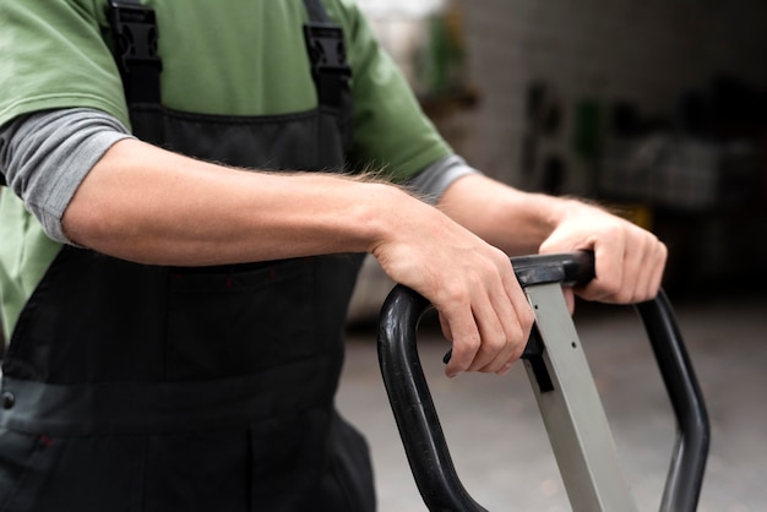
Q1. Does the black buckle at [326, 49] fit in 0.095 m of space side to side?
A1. yes

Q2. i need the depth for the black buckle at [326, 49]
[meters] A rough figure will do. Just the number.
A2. 1.5

